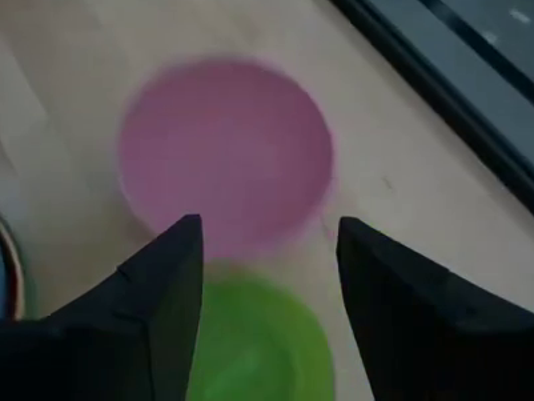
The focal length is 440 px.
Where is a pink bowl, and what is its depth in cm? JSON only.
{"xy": [225, 148], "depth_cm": 35.8}
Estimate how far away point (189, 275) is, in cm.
8.7
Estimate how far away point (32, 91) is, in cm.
38.5
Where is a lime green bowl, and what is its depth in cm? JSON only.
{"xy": [264, 361], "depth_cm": 30.5}
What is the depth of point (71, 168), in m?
0.36
